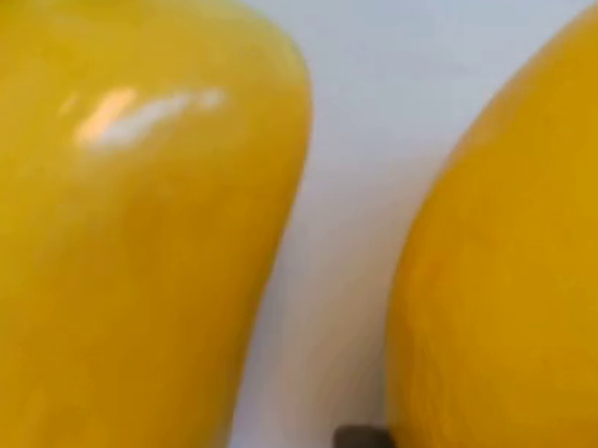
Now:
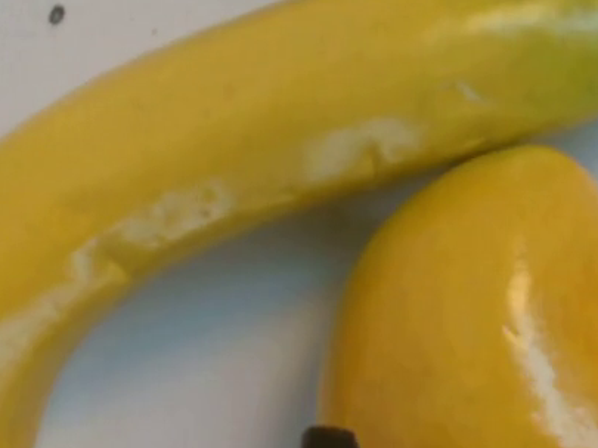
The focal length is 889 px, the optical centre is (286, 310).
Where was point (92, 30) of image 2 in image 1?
out of view
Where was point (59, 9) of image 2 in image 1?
out of view
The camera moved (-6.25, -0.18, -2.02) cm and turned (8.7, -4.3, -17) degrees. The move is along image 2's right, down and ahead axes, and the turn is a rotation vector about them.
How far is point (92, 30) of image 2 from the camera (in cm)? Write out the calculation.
Same point in image 1: out of view, so can't triangulate
Depth ≈ 17.9 cm
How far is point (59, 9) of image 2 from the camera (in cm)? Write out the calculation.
Same point in image 1: out of view, so can't triangulate
Depth ≈ 17.9 cm
